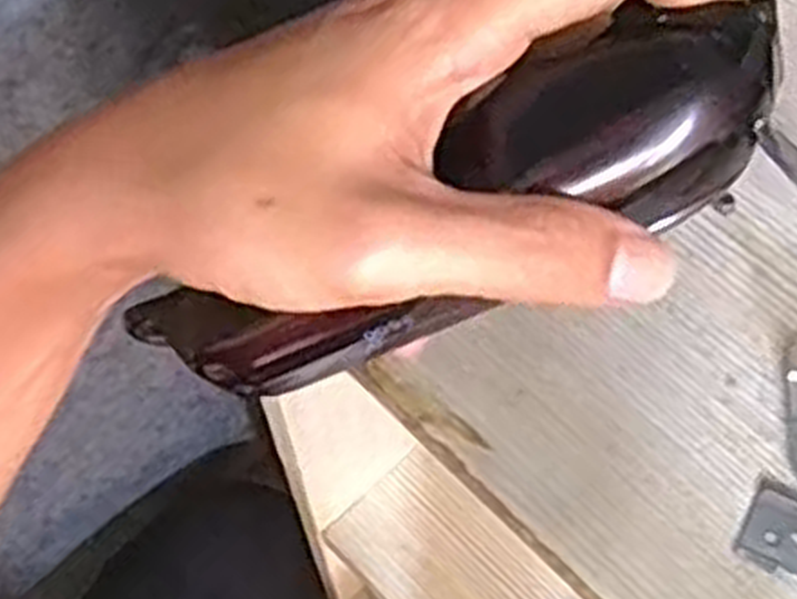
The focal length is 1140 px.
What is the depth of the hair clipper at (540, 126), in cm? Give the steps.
Edge pixels: (137, 342), (780, 46)
Physical span ≈ 17.3 cm
Span in pixels = √((780 − 137)² + (342 − 46)²) = 708 px
Distance = focal length × physical span ÷ span in pixels = 1140 × 17.3 ÷ 708 = 27.9 cm
